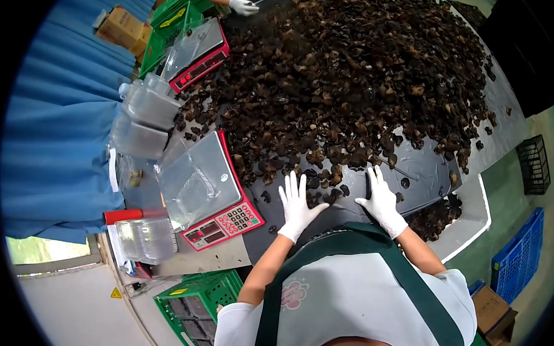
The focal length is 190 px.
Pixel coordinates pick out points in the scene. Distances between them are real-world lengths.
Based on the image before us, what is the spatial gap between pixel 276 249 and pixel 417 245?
34.6 cm

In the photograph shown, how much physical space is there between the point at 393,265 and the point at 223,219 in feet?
1.501

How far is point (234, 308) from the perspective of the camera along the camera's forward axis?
0.274 m

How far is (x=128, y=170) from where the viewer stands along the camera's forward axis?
2.247 feet

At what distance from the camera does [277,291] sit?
0.248m

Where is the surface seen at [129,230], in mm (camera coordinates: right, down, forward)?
(-589, 222, 563)

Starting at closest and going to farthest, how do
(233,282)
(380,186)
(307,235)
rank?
(380,186) < (307,235) < (233,282)

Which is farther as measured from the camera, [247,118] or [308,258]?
[247,118]

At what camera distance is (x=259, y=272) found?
1.360 feet

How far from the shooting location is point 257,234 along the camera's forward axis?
562 millimetres

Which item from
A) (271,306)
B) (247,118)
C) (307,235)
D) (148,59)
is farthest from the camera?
(148,59)

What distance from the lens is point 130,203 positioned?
2.737ft

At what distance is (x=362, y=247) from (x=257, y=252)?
0.378 m

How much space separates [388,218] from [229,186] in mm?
408

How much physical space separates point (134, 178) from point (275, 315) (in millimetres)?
856

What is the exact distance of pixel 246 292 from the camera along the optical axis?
36.4 cm

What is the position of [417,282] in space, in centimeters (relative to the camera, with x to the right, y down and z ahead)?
(18.3, 14.7, 16.9)

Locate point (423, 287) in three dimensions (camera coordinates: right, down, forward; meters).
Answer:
(0.188, 0.150, 0.159)

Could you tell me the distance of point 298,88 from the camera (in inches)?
20.01

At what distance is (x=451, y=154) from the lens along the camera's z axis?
39.1 centimetres

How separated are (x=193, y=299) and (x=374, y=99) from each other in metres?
0.933

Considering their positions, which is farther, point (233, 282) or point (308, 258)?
point (233, 282)

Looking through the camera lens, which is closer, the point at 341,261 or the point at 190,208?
the point at 341,261
